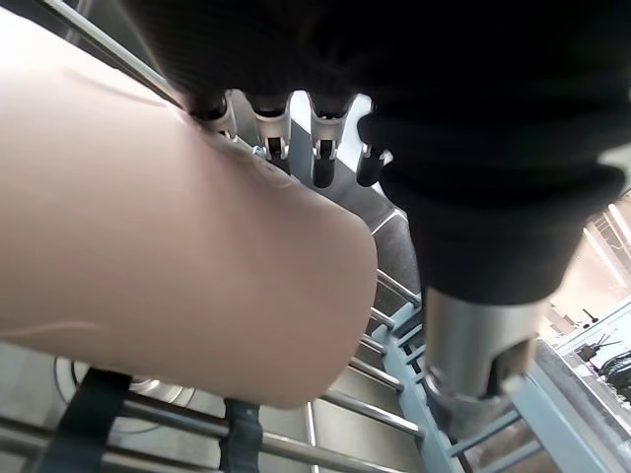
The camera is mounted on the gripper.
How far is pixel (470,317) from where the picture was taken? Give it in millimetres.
68
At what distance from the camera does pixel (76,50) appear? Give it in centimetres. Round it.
8
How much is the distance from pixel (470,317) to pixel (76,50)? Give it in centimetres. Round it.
11
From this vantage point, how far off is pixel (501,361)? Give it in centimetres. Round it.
7
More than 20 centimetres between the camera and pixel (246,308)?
No.
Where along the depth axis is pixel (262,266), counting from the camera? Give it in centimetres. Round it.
9
